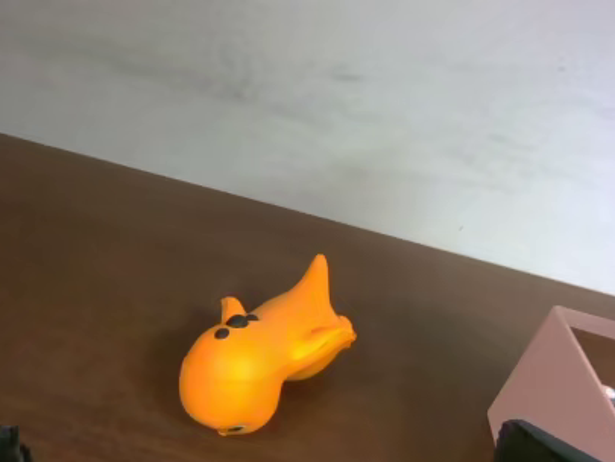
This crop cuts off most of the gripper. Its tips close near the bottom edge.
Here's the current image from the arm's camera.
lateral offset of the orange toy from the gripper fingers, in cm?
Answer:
0.6 centimetres right
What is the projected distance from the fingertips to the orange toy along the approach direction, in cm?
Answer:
18.0 centimetres
